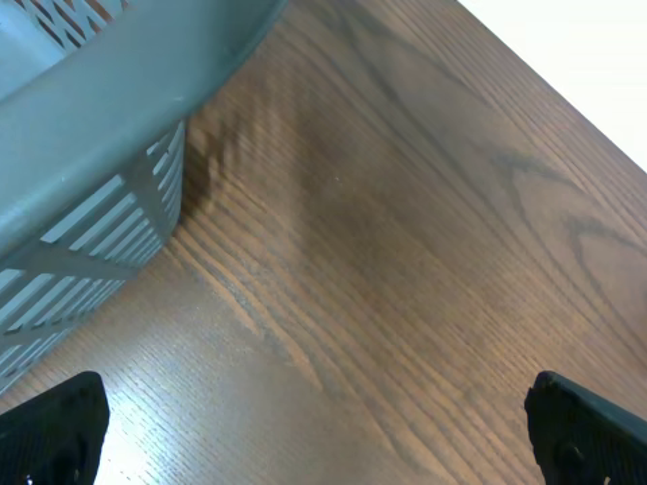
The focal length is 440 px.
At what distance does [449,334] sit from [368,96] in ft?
0.701

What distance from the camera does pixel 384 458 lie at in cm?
33.1

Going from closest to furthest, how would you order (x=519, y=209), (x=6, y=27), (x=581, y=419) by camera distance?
(x=581, y=419), (x=6, y=27), (x=519, y=209)

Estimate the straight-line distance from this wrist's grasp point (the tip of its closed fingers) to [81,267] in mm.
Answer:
115

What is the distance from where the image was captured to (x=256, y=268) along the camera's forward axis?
0.337 m

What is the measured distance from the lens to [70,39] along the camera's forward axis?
283mm

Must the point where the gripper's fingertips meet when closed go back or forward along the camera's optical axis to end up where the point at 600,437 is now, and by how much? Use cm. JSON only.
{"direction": "back", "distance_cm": 2.6}

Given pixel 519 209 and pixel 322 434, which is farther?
pixel 519 209

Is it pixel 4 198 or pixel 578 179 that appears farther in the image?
pixel 578 179

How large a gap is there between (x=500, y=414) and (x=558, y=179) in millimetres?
216

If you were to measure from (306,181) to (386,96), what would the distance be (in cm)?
10.8

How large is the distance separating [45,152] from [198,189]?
0.869 ft

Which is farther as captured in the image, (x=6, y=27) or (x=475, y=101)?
(x=475, y=101)

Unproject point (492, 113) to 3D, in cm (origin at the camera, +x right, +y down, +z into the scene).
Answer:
(15.5, -11.8, 40.4)

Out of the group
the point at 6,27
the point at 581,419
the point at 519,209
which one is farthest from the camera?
the point at 519,209

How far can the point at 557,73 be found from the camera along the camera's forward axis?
0.415 metres

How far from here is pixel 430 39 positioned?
40.5cm

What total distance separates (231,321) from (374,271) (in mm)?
119

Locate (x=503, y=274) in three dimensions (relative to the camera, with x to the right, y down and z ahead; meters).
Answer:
(0.154, 0.027, 0.378)

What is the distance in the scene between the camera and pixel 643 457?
0.062 m

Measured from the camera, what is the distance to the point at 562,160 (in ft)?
1.343

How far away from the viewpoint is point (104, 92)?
8.3 cm

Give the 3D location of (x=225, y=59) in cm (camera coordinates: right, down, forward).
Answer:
(-2.0, -3.7, 8.8)

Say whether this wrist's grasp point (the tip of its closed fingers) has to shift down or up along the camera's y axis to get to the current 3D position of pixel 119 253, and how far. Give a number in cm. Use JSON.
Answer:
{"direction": "up", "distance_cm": 2.9}

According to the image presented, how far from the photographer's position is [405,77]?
15.45 inches

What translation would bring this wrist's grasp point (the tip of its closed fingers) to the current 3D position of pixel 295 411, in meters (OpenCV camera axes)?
(-0.017, 0.092, 0.229)

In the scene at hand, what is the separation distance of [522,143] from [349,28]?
0.188 meters
